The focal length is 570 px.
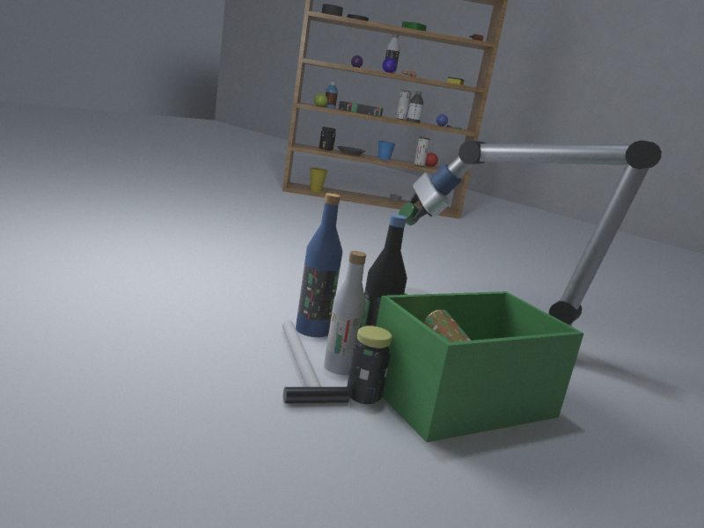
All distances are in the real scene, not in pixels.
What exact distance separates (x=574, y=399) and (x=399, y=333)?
1.381 feet

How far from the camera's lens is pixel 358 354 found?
96.4cm

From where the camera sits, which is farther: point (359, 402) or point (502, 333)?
point (502, 333)

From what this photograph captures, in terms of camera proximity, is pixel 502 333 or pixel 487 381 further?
pixel 502 333

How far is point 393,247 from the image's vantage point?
1.06 metres

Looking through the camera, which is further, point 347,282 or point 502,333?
point 502,333

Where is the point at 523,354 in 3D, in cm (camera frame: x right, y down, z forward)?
(28.3, 14.9, 94.3)

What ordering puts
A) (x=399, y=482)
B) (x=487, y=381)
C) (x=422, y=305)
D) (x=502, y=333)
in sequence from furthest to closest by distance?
(x=502, y=333), (x=422, y=305), (x=487, y=381), (x=399, y=482)

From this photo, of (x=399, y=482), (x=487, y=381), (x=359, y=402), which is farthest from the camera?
(x=359, y=402)

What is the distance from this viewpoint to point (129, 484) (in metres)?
0.71

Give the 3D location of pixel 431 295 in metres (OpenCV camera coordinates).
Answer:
(0.149, 0.058, 1.067)

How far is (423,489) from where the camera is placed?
79.3 cm

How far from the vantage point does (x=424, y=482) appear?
0.81m

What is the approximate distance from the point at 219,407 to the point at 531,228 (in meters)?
2.26

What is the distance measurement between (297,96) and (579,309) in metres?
1.75

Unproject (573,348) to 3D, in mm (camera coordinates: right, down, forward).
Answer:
(388, 149, 1001)

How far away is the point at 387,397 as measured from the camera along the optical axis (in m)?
1.00

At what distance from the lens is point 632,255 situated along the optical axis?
258.4cm

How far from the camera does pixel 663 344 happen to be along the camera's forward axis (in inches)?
59.76

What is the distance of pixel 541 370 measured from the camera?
0.98 m

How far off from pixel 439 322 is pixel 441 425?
179mm

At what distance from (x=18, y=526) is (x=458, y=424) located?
61.5cm

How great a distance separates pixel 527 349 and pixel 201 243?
3.601 ft
